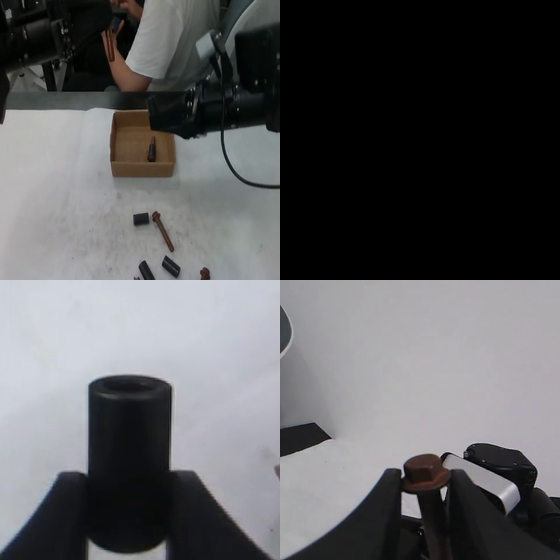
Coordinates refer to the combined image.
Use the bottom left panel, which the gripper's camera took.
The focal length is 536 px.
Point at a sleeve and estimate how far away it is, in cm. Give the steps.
Pixel: (128, 439)
Opposite edges: (126, 553), (131, 375)
Size in the image = √((131 - 126)² + (553 - 375)²) = 178 px
Actual size ≈ 3.6 cm
Distance from the camera = focal length · actual size / size in the image = 536 · 3.6 / 178 = 10.8 cm
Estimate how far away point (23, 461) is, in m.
0.428
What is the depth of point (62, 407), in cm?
45.5
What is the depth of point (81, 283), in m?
0.583
